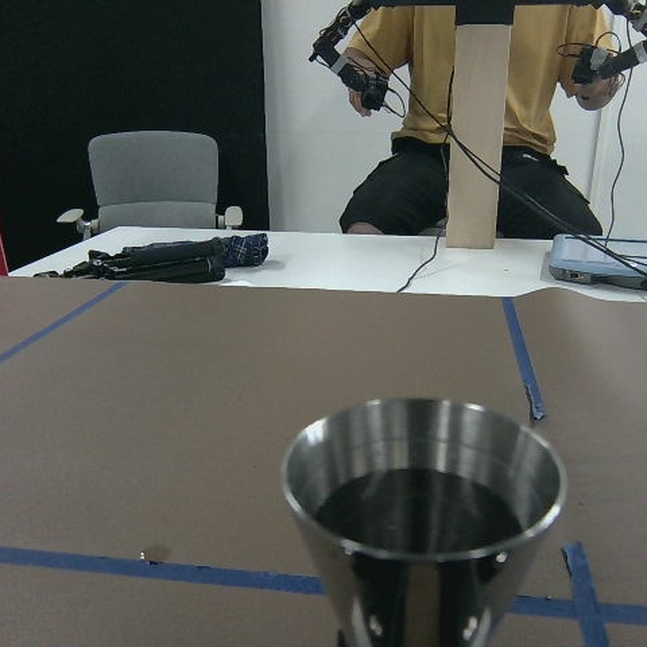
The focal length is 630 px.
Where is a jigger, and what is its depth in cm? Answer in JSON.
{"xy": [425, 502], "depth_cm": 22.8}
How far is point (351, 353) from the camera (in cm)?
50.1
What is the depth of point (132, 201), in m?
2.264
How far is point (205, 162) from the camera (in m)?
2.258
